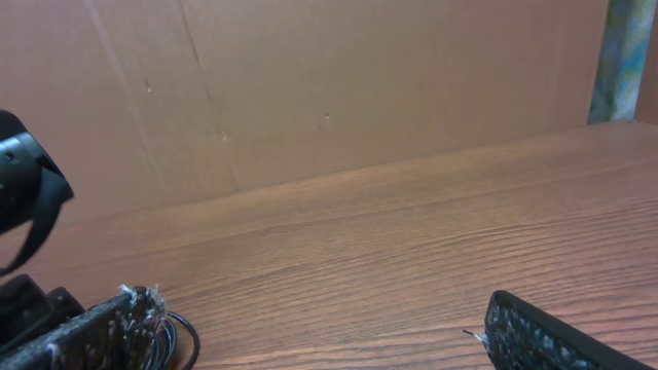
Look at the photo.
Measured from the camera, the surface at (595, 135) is 56.7 cm away.
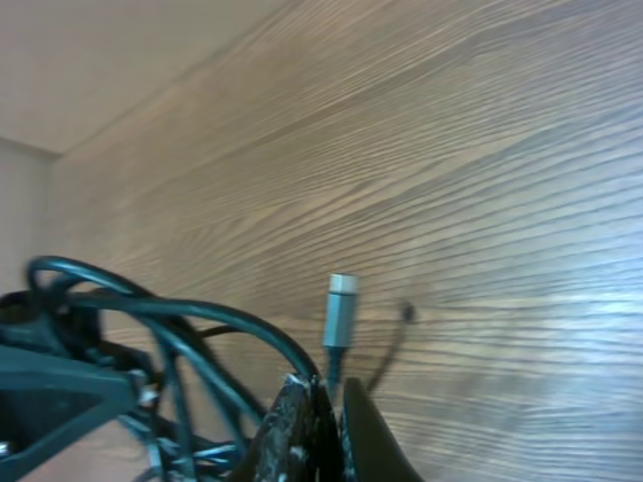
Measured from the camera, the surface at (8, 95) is 74.3 cm away.
